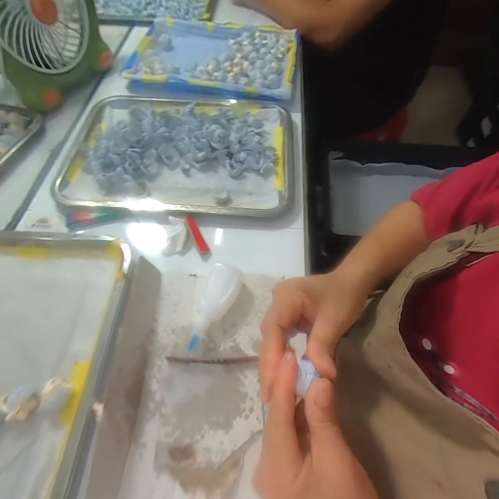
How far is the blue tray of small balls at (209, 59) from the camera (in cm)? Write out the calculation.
Endpoints: (133, 52), (295, 64)
Actual size: about 33.3 cm
Size in the image = sqrt((295 - 133)^2 + (64 - 52)^2) = 162 px
Focal length: about 310 px
Depth = focal length * actual size / size in the image = 310 * 33.3 / 162 = 63.7 cm
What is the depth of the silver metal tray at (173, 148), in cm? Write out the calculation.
Endpoints: (57, 173), (294, 183)
Actual size: about 37.1 cm
Size in the image = sqrt((294 - 57)^2 + (183 - 173)^2) = 237 px
Depth = focal length * actual size / size in the image = 310 * 37.1 / 237 = 48.5 cm
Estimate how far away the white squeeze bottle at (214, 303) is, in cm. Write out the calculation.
Endpoints: (239, 270), (187, 353)
Actual size: about 11.1 cm
Size in the image = sqrt((239 - 187)^2 + (353 - 270)^2) = 98 px
Depth = focal length * actual size / size in the image = 310 * 11.1 / 98 = 35.1 cm
